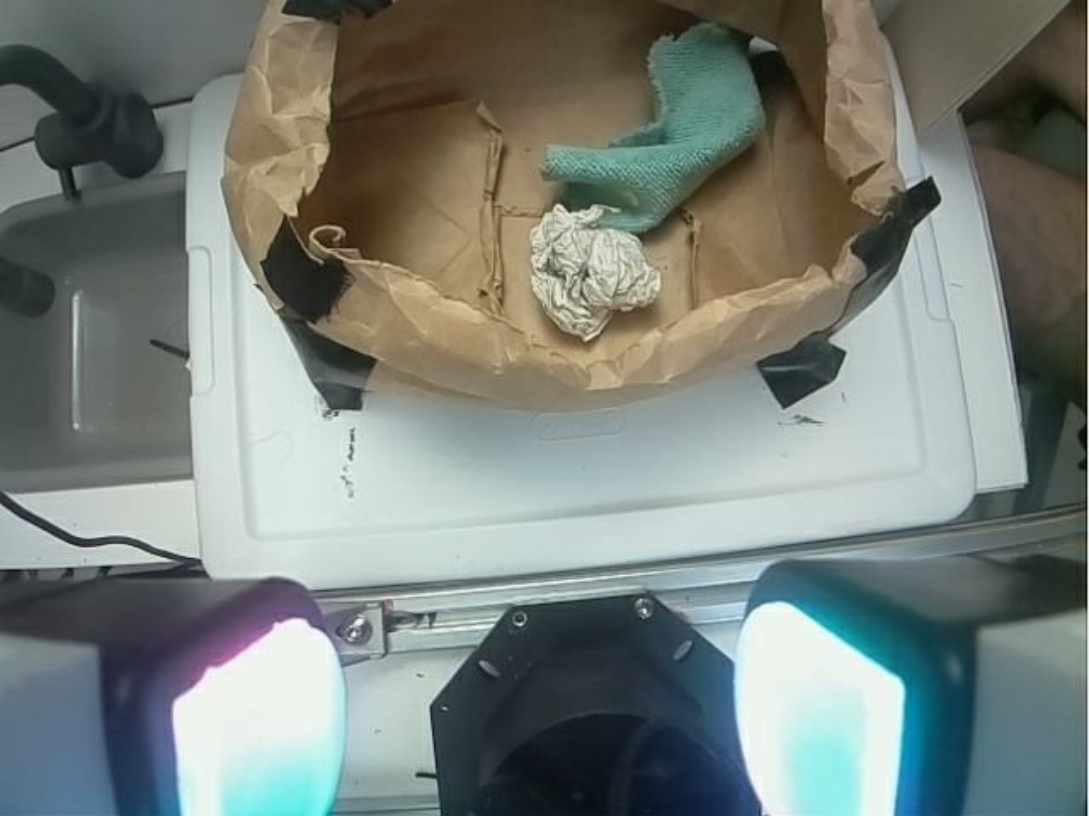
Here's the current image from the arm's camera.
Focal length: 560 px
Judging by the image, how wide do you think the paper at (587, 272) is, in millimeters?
Approximately 57 mm.

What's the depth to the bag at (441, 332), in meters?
Approximately 0.169 m.

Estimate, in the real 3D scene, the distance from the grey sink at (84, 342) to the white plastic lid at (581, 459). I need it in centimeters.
Just about 34.6 cm.

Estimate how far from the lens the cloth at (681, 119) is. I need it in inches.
Estimated at 11.0 in.

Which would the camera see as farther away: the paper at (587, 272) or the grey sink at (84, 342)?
That would be the grey sink.

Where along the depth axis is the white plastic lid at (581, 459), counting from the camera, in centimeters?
Maybe 28.8 cm.

